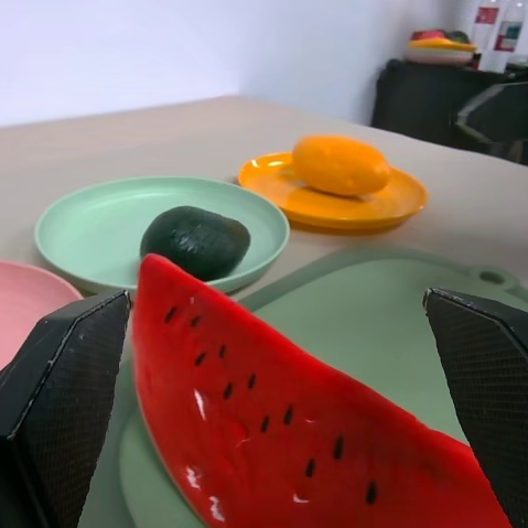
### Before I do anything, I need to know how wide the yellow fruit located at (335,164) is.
Around 5.8 cm, I'd say.

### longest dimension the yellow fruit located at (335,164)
Maybe 9.5 cm.

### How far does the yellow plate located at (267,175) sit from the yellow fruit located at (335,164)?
Around 8.6 cm.

